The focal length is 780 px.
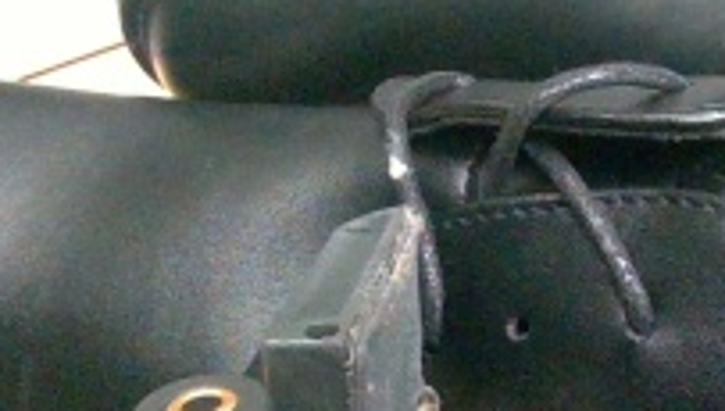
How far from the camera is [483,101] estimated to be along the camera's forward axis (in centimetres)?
10.6

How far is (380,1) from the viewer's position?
0.561 ft

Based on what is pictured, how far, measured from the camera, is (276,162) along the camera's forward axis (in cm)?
12.5

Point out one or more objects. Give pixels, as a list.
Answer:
- loose laces (551,159)

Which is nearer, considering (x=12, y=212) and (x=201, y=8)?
(x=12, y=212)

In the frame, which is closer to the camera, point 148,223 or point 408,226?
point 408,226

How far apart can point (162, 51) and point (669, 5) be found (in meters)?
0.113

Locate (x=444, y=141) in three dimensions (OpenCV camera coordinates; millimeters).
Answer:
(12, -9, 112)

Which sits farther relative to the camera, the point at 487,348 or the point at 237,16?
the point at 237,16

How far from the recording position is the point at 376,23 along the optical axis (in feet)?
0.569

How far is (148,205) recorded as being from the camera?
0.411 ft

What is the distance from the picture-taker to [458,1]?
16.9cm

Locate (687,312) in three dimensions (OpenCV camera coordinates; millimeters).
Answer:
(38, 13, 86)

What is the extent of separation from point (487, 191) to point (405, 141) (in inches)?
0.57

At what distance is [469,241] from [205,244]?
0.128 ft

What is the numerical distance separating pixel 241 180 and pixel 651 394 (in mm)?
69

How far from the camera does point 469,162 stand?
0.360ft

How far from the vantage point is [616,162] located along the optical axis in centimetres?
10.1
